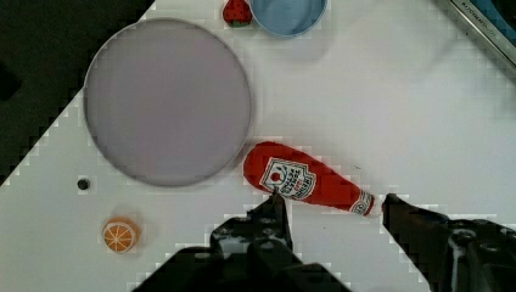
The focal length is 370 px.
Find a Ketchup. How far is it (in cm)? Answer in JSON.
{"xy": [301, 178], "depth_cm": 53.1}
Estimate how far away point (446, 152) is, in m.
0.589
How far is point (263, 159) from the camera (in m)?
0.536
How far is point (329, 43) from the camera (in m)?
0.579
